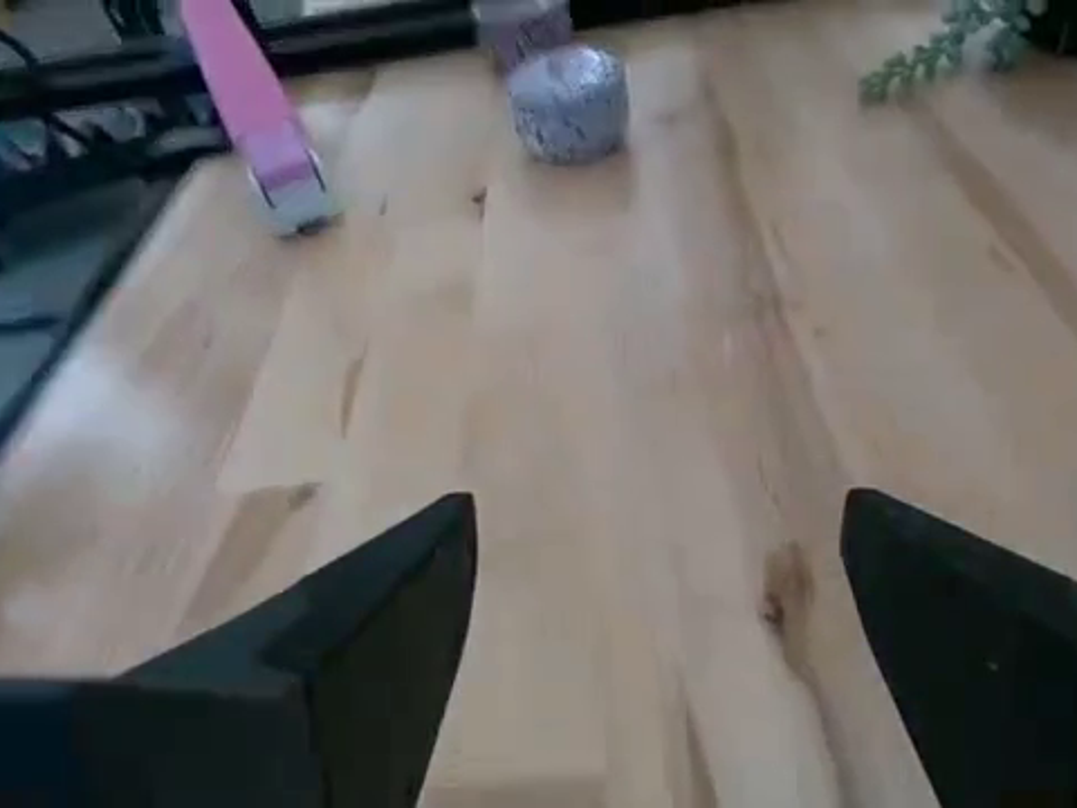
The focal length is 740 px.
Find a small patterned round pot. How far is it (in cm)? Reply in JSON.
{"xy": [568, 81], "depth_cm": 35.5}
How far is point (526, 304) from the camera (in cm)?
30.4
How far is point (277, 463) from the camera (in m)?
0.26
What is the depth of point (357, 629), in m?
0.07
